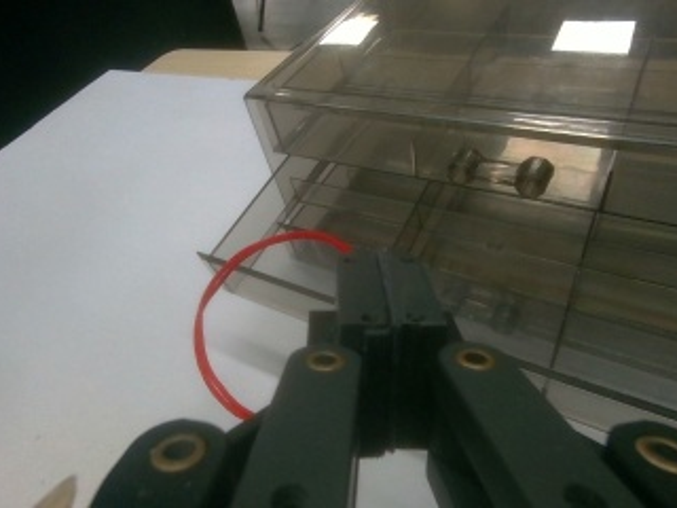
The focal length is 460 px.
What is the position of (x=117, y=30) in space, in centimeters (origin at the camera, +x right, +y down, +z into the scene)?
(-51.3, -51.8, 105.4)

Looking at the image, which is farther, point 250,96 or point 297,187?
point 297,187

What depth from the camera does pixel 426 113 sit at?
17.5cm

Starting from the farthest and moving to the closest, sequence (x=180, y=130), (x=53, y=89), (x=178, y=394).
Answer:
1. (x=53, y=89)
2. (x=180, y=130)
3. (x=178, y=394)

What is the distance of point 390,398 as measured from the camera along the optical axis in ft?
0.27

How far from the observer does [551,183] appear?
0.17m

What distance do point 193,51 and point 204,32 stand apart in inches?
32.91

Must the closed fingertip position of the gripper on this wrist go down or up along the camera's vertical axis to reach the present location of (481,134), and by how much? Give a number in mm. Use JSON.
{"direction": "up", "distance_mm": 50}

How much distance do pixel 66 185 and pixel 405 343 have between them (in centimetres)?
40.9

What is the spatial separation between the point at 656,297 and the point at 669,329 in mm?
16

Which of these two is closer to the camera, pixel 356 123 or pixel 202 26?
pixel 356 123

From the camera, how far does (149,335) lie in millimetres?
268

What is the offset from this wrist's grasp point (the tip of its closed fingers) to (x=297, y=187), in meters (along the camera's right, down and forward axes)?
(-0.030, -0.042, 0.133)

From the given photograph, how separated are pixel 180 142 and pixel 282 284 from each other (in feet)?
0.88

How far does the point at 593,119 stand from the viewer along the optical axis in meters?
0.15

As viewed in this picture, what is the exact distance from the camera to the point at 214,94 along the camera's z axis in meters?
0.45

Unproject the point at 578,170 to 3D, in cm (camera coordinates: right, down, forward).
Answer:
(8.2, -2.9, 15.8)

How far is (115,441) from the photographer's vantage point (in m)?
0.23

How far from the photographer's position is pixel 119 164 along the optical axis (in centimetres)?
40.1

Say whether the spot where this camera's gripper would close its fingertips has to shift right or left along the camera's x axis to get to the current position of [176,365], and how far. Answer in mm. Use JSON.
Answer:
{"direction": "left", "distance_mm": 96}

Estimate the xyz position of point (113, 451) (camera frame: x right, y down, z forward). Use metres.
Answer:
(-0.111, 0.098, 0.224)

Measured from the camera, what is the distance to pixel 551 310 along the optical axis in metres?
0.22

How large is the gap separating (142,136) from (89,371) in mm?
246

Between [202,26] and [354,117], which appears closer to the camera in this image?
[354,117]

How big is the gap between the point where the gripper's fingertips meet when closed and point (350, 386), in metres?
0.05

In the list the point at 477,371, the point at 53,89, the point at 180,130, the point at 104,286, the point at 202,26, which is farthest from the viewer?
the point at 202,26

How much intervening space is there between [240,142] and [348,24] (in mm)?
167
